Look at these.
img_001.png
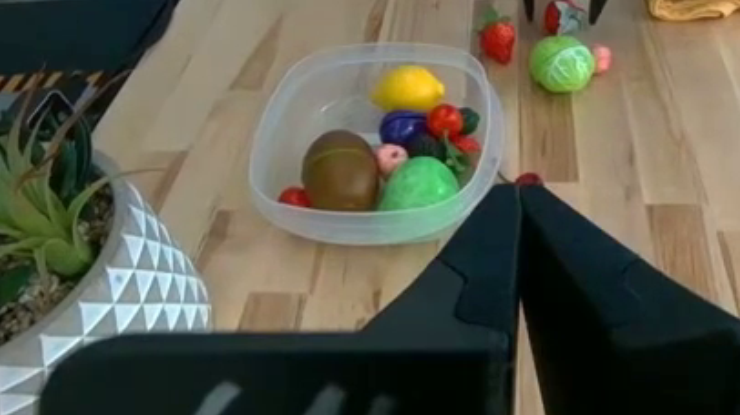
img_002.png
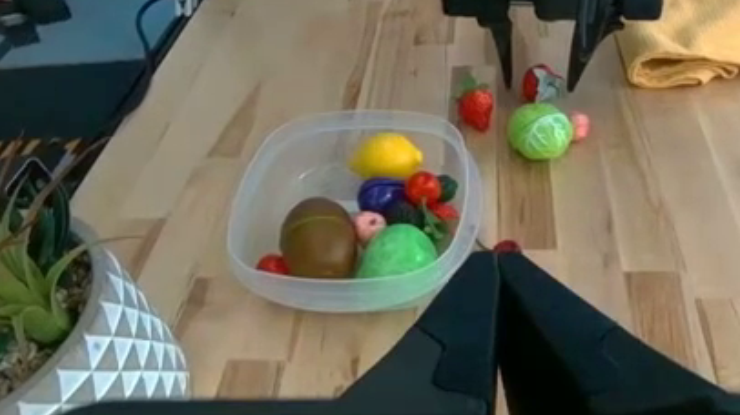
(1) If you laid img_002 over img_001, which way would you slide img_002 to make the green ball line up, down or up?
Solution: Up
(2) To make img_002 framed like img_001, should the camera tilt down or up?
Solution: Down
